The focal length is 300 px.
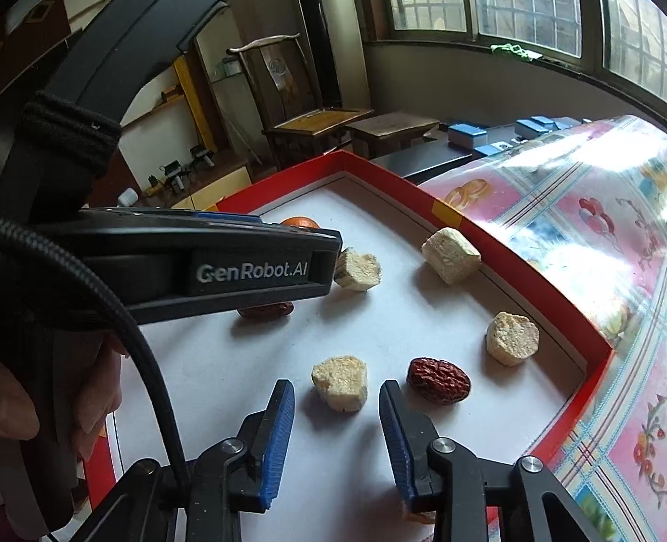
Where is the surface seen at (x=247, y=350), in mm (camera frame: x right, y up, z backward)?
(-47, -43, -153)

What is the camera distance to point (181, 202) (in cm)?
136.5

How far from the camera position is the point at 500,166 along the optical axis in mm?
237

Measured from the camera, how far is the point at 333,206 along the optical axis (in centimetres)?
24.0

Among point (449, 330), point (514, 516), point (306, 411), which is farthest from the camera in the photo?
point (449, 330)

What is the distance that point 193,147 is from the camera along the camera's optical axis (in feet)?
5.058

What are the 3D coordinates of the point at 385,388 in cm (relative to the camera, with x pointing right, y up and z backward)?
(2.0, -4.4, -10.5)

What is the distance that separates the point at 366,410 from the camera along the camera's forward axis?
0.124 m

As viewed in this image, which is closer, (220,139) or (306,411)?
(306,411)

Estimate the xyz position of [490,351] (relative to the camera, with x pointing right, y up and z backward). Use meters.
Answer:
(0.080, -0.038, -0.131)

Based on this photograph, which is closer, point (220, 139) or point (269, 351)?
point (269, 351)

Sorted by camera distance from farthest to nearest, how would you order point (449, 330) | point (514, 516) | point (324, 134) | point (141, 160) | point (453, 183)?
point (141, 160) → point (324, 134) → point (453, 183) → point (449, 330) → point (514, 516)

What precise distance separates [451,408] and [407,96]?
5.956ft

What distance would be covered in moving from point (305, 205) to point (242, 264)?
18.8cm

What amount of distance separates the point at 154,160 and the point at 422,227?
1884 millimetres

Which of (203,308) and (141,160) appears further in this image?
(141,160)

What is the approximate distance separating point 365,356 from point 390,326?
0.022 meters

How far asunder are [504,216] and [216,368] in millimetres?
236

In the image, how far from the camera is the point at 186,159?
1.637m

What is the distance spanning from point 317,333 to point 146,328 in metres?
0.128

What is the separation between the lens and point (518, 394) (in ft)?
0.382

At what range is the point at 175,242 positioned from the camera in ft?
0.172

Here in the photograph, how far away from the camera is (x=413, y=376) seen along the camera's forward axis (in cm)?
12.0
